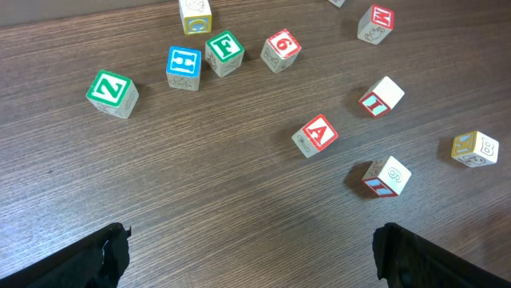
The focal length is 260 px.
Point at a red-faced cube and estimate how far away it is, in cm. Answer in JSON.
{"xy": [281, 48], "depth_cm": 27.2}
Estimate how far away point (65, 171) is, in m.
0.229
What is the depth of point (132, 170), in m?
0.241
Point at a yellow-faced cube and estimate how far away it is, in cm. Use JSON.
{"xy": [474, 147], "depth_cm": 29.0}
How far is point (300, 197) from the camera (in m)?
0.266
